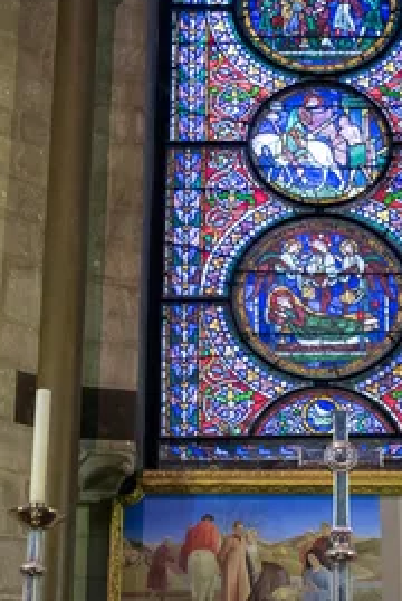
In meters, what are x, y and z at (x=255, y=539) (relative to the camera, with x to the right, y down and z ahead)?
(0.30, 1.33, 8.67)

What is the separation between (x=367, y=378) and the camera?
943 centimetres

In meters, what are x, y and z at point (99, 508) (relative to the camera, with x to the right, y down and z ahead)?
(-0.56, 1.14, 8.62)

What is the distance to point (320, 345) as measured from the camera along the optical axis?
31.2 feet

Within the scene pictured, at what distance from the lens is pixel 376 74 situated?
1015cm

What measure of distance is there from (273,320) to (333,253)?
1.91 ft

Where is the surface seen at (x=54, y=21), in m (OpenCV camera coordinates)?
(-0.89, -1.69, 9.42)

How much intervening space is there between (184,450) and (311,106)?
2.44 meters

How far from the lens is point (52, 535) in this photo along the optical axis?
312 inches

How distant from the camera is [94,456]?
8484mm

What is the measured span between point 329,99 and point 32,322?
105 inches

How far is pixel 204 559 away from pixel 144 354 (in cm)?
138

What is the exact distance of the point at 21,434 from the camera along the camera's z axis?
847 centimetres

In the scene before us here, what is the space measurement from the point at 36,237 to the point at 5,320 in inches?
22.5

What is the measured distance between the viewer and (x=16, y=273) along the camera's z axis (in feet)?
28.8

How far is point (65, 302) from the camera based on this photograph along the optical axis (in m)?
8.33

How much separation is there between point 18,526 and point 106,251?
1716 mm

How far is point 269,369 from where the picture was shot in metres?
9.50
